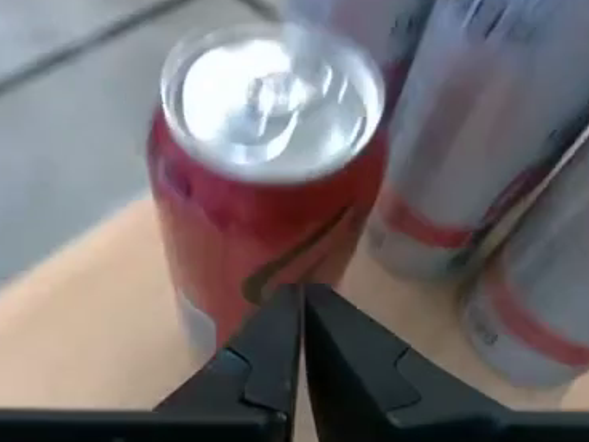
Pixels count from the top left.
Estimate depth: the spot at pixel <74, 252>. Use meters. Estimated at 0.230 meters.
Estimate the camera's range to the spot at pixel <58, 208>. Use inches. About 55.1 inches.
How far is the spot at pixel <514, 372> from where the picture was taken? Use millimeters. 215 millimeters from the camera.
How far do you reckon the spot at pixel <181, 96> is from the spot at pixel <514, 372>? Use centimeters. It comes to 17.5 centimeters.
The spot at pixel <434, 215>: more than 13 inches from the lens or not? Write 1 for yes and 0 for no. 0
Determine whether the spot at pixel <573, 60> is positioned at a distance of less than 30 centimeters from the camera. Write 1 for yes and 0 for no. 1
